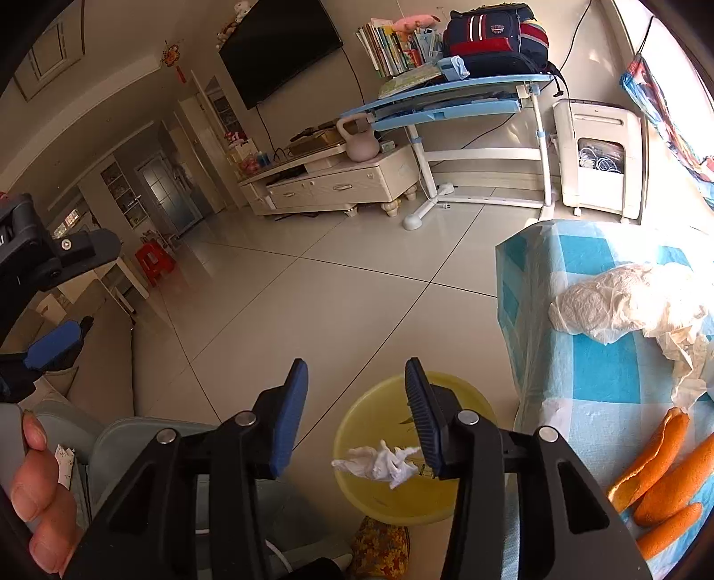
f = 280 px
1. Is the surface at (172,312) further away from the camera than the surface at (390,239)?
Yes.
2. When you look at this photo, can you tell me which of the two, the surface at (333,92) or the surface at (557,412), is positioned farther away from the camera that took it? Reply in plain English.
The more distant is the surface at (333,92).
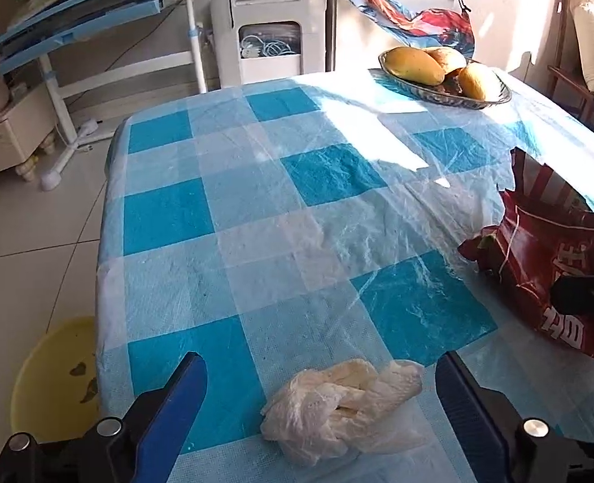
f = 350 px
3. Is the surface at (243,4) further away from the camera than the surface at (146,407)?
Yes.
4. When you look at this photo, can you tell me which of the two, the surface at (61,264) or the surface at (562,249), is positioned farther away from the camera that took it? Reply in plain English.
The more distant is the surface at (61,264).
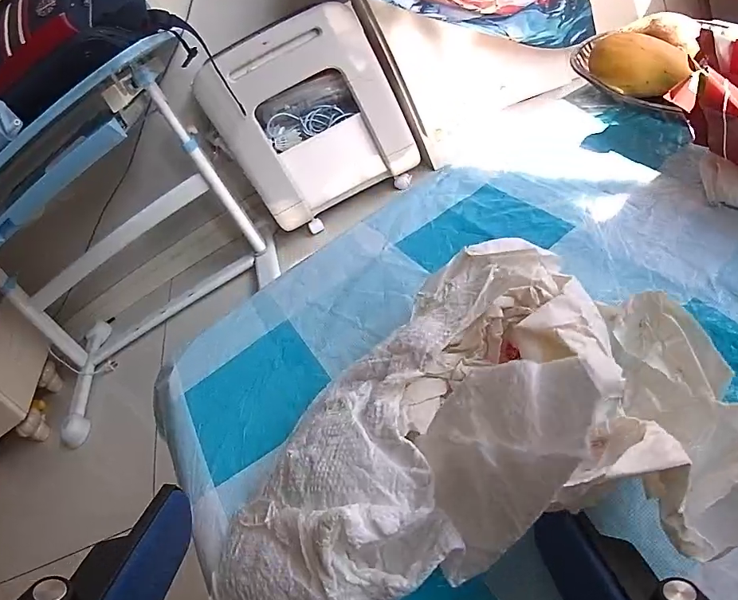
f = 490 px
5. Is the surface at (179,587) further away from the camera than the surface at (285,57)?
No.
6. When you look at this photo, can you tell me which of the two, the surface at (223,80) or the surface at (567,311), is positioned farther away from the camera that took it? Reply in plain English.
The more distant is the surface at (223,80).
